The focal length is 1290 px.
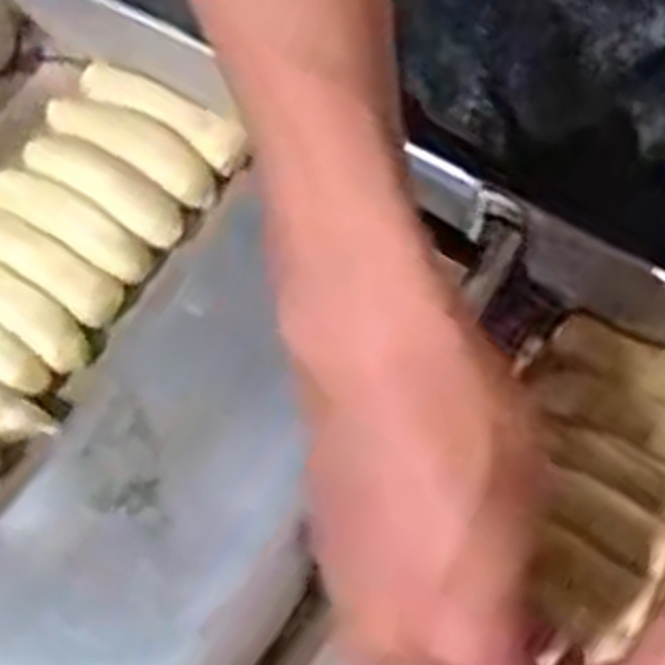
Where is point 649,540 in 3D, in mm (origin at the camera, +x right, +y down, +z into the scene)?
(116, 76, 469)

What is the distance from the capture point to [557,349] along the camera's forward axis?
1.723ft

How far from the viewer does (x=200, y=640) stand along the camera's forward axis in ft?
1.419

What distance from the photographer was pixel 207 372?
1.499 ft

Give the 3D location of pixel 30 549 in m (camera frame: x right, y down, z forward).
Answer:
(-0.103, 0.074, 0.440)

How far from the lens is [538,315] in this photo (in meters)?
0.528

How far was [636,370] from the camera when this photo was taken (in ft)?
1.636

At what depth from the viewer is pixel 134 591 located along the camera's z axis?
43.7 centimetres

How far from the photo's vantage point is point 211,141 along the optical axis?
56.8 cm

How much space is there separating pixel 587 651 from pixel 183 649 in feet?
0.467

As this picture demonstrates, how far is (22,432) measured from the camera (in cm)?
52.1

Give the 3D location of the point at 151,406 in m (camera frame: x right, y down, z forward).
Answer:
(-0.063, 0.026, 0.455)

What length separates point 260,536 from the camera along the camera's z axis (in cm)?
44.1

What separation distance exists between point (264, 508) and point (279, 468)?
0.015m
